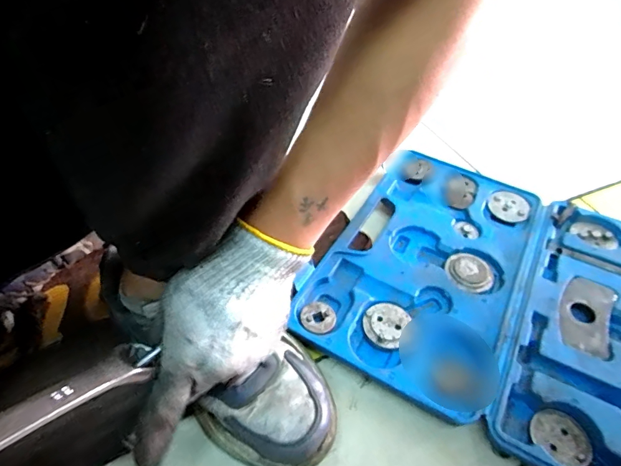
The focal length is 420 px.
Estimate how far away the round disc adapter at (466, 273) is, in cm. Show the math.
Edge pixels: (446, 260), (493, 285)
True span ~ 6.0 cm
Span in pixels = sqrt((493 - 446)**2 + (285 - 260)**2) = 53 px
Distance = focal length * true span / span in pixels = 420 * 6.0 / 53 = 47.5 cm
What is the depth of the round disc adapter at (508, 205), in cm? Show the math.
Edge pixels: (487, 207), (530, 207)
True span ~ 5.7 cm
Span in pixels = 530 - 487 = 43 px
Distance = focal length * true span / span in pixels = 420 * 5.7 / 43 = 55.7 cm
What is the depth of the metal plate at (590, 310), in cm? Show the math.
Edge pixels: (587, 278), (587, 354)
True span ~ 7.8 cm
Span in pixels = 354 - 278 = 76 px
Distance = focal length * true span / span in pixels = 420 * 7.8 / 76 = 43.1 cm
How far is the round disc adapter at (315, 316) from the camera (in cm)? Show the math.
Edge pixels: (299, 317), (336, 317)
True span ~ 3.8 cm
Span in pixels = 336 - 299 = 37 px
Distance = focal length * true span / span in pixels = 420 * 3.8 / 37 = 43.1 cm
